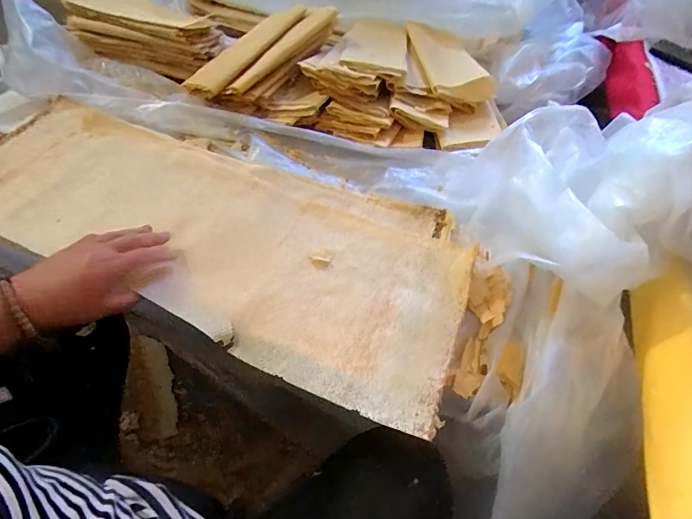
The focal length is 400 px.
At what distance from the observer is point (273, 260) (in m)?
0.530

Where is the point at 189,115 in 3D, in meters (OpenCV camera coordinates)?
(-0.268, -0.245, 0.677)

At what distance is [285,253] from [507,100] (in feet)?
1.917

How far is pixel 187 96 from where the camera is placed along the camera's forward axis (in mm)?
716

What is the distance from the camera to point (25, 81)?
0.699m

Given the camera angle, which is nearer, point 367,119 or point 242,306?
point 242,306

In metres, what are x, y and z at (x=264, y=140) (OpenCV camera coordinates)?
(-0.140, -0.203, 0.681)

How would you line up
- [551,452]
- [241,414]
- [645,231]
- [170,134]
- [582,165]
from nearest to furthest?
[551,452] → [645,231] → [582,165] → [170,134] → [241,414]

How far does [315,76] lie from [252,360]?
19.93 inches

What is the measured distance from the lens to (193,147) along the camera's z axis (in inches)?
25.86

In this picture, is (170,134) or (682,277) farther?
(170,134)

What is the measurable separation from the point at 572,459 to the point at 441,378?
142 millimetres

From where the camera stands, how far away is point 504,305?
511mm

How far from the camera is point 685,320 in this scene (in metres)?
0.438

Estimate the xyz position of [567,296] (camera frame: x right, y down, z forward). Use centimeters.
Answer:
(25.2, 4.3, 47.1)

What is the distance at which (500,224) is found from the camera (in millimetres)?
518

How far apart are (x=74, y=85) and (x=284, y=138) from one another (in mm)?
375

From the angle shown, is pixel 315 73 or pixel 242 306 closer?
pixel 242 306

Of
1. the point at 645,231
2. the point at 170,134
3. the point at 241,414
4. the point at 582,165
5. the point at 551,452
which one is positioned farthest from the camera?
the point at 241,414

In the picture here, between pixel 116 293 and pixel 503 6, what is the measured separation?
896mm

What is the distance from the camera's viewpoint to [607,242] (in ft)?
1.376

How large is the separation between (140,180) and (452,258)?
46.2 cm

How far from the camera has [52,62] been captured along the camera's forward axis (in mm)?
672
